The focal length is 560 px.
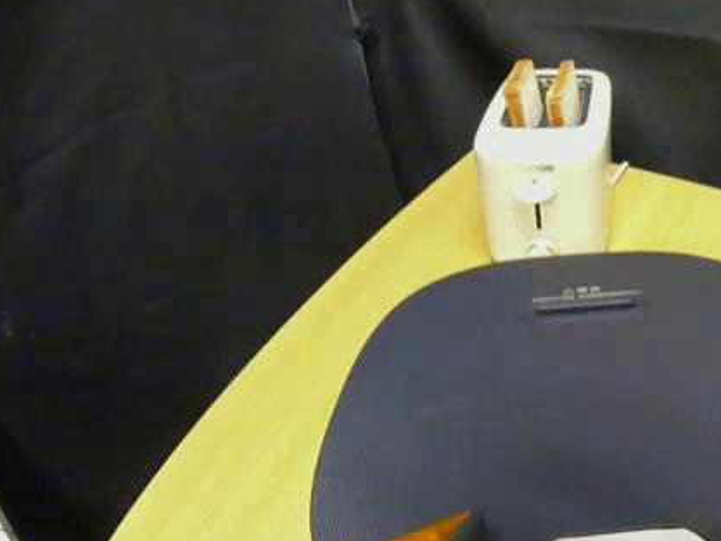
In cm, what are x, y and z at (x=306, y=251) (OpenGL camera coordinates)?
(-9.7, 3.7, -98.2)

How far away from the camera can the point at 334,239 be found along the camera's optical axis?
3.300 feet

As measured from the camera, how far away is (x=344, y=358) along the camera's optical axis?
1.608 feet

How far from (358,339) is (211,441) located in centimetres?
17.4

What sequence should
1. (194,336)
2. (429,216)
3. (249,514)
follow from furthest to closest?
(194,336) > (429,216) > (249,514)

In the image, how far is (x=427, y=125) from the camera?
2.971 feet

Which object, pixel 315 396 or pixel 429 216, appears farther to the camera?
pixel 429 216

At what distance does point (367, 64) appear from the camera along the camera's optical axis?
34.82 inches

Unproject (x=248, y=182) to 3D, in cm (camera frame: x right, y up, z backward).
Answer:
(-18.9, 15.2, -86.4)

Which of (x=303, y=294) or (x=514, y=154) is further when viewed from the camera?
(x=303, y=294)

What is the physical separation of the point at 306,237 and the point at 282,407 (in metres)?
0.53

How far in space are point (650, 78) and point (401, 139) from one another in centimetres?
45.5

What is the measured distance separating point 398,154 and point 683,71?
52.8 centimetres

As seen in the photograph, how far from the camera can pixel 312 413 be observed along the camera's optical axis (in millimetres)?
455

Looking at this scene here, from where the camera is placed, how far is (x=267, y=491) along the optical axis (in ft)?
1.35

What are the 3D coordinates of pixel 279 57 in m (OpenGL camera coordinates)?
(-0.159, 0.355, -0.799)

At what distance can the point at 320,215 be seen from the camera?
967 millimetres

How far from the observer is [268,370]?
1.664 feet

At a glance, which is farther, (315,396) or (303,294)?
(303,294)

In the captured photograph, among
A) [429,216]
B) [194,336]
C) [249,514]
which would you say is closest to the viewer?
[249,514]

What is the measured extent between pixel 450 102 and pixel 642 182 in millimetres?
385

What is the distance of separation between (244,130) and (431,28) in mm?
326

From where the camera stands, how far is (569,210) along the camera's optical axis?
428mm
